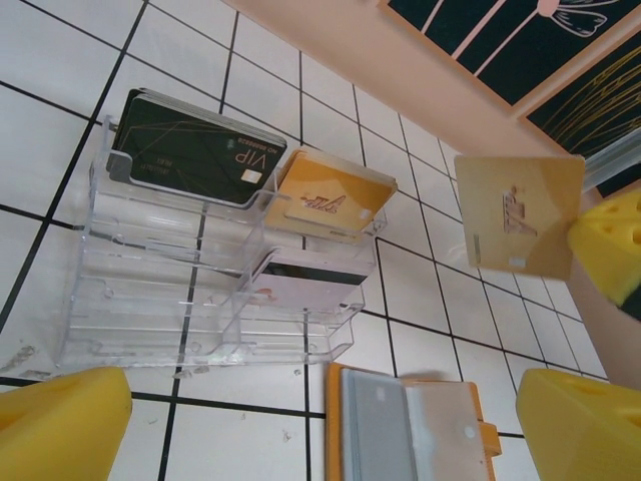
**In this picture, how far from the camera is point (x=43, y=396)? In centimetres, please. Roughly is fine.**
8 centimetres

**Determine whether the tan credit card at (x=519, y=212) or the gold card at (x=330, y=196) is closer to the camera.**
the tan credit card

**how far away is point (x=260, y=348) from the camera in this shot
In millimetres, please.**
297 millimetres

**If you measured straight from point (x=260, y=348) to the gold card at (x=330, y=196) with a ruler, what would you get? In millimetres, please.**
124 millimetres

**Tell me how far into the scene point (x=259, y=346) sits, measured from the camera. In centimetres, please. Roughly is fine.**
30 centimetres

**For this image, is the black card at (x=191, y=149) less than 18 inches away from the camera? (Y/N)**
Y

